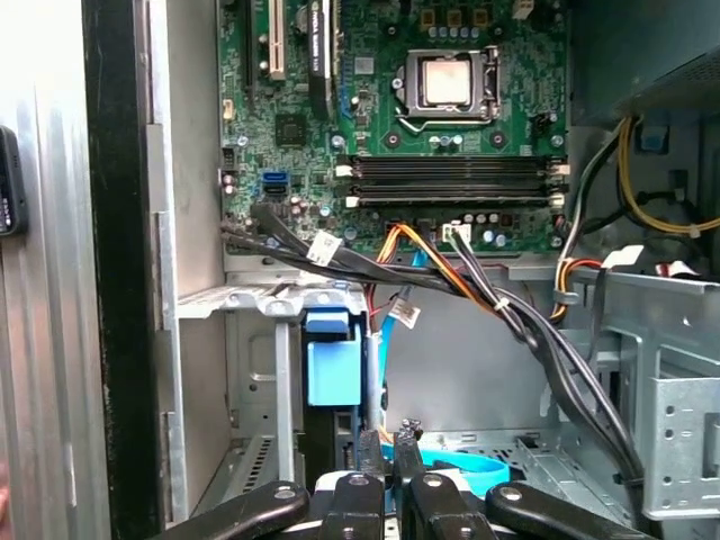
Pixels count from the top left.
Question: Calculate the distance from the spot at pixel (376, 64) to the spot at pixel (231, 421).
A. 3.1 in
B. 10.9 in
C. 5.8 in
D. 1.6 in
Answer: B

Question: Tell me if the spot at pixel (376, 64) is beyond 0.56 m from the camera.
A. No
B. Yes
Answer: A

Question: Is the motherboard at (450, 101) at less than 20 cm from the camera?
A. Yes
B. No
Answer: B

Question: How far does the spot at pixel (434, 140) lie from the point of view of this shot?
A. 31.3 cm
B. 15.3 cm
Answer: A

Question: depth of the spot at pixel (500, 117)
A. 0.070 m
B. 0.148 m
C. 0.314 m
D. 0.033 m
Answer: C

